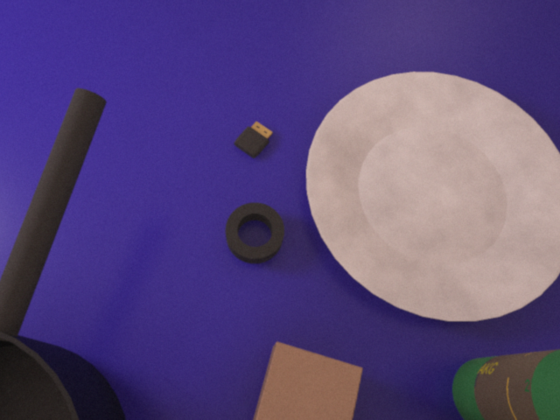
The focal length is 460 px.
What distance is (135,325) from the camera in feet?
1.293

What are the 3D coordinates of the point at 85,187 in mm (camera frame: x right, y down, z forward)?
(-190, -22, 436)

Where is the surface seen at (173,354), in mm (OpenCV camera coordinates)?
(-92, 124, 388)

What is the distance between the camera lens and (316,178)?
1.422ft

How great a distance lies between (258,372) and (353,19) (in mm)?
401

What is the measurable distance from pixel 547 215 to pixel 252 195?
281 mm

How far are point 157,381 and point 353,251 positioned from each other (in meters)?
0.203

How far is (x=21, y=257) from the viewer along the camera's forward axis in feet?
0.938

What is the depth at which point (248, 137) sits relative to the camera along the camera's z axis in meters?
0.459

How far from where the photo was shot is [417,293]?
0.406 meters

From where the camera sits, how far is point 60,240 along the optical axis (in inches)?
16.39

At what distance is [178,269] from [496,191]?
0.320 metres

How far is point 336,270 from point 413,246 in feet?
0.253

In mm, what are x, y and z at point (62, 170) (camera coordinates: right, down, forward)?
(-145, -27, 298)

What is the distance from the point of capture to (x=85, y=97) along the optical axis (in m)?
0.307

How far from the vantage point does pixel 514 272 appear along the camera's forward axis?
42.2 centimetres

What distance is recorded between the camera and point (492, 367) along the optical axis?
34.7cm

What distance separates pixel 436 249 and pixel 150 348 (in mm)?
275
